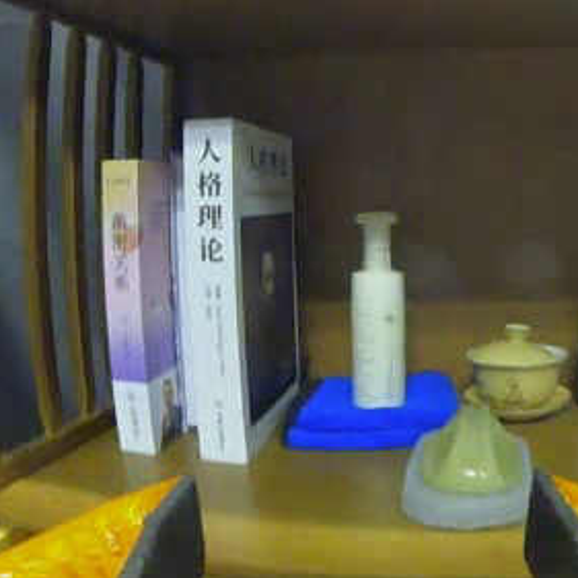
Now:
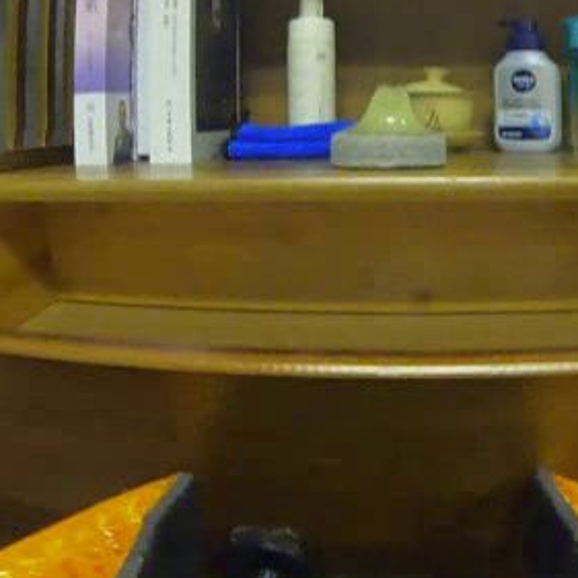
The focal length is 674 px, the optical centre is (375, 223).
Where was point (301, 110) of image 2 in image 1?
[367, 379]
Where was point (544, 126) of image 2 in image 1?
out of view
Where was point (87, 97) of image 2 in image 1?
[127, 386]
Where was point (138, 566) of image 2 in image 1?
on the gripper
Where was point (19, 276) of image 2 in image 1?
out of view
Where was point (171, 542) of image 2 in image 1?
on the gripper
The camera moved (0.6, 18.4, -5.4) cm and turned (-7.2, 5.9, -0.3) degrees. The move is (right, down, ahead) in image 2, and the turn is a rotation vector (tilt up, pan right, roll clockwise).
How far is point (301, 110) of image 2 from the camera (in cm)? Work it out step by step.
Same point in image 1: (367, 379)
Lens distortion: too large to triangulate
Estimated depth: about 58.4 cm
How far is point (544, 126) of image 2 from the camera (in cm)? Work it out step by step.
Same point in image 1: out of view, so can't triangulate
Estimated depth: about 58.1 cm
